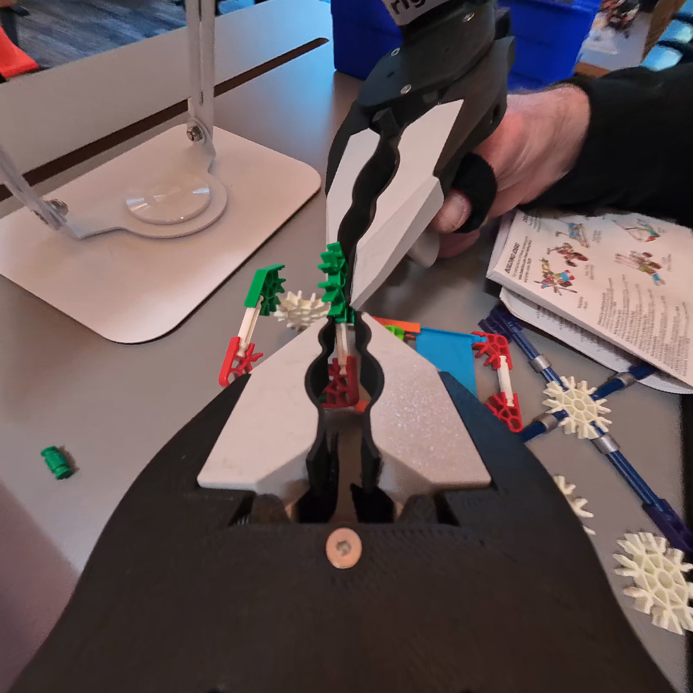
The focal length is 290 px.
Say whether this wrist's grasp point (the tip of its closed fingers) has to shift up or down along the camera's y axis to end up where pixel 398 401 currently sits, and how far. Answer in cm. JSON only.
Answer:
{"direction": "down", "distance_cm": 3.1}

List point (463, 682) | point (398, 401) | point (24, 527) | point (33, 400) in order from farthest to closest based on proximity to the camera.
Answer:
point (33, 400), point (24, 527), point (398, 401), point (463, 682)

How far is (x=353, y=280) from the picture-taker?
0.133 m

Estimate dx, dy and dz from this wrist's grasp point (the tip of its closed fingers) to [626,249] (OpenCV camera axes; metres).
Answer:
(0.223, -0.062, 0.081)

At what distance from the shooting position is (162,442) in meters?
0.154

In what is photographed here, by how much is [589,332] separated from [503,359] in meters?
0.078

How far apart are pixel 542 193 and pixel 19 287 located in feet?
1.234

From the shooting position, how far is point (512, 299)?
203 millimetres

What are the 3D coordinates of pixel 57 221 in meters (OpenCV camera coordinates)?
(-0.194, -0.084, 0.195)

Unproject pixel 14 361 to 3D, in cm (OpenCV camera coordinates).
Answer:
(-19.2, 0.9, 16.8)

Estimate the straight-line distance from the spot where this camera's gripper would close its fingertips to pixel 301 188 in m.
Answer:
0.174

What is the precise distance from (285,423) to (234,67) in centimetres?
50.3

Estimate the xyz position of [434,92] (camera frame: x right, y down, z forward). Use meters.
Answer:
(0.042, -0.122, 0.140)

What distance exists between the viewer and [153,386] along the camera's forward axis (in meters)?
0.168

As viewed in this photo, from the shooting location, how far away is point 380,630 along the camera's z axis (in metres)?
0.041

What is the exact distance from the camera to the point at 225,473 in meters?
0.065

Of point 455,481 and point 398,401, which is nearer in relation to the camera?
point 455,481

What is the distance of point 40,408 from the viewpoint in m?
0.157

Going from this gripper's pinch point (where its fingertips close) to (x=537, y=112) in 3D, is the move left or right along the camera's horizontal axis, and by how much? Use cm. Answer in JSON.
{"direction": "right", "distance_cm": 11.4}

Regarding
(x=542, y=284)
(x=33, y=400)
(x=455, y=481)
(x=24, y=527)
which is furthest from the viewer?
(x=542, y=284)

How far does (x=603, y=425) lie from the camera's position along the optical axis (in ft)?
0.572

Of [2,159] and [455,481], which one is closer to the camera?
[455,481]

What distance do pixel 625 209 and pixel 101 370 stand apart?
1.374 ft

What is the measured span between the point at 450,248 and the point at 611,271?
12.2cm

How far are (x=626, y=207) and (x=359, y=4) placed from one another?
35.8cm

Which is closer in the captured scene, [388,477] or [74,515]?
[388,477]

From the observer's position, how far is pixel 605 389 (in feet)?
0.612
